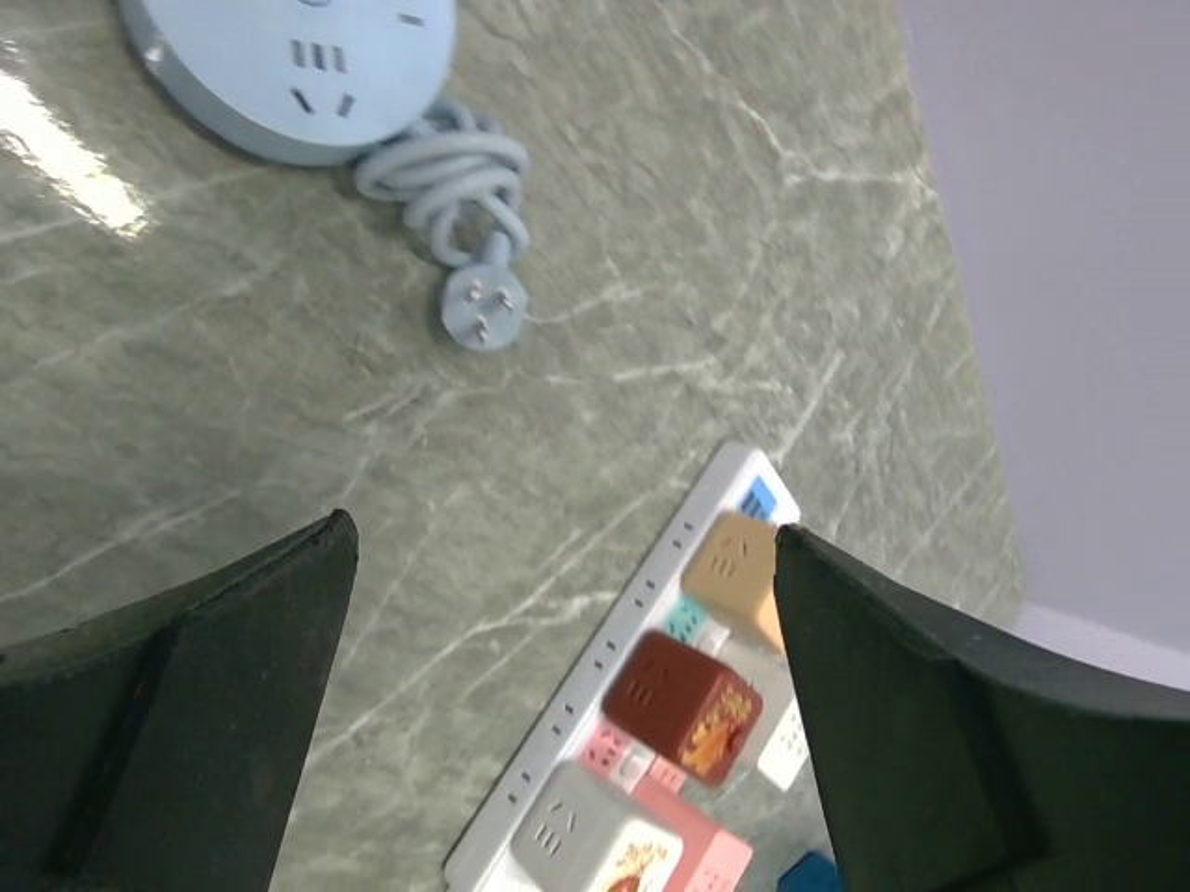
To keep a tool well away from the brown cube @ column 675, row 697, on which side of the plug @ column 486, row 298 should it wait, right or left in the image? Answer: Left
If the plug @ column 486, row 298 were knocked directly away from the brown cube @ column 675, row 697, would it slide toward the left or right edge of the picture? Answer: Left
